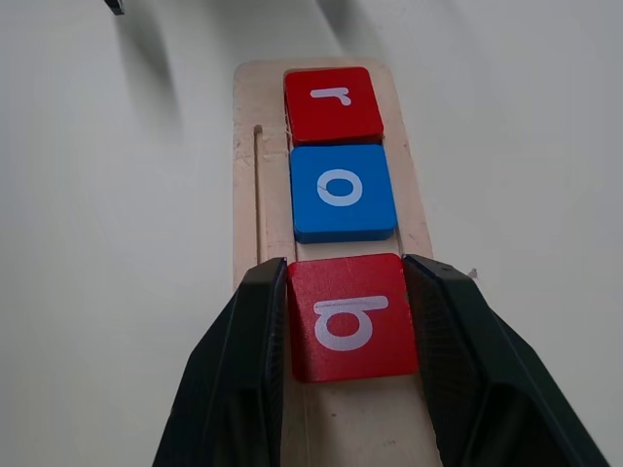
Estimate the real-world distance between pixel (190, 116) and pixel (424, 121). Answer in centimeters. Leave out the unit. 8.7
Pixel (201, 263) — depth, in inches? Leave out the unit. 4.8
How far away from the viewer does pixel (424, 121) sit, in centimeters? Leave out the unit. 14.3
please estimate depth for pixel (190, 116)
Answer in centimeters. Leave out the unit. 14.3
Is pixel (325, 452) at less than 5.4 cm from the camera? Nope.
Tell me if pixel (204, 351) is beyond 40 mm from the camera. Yep.
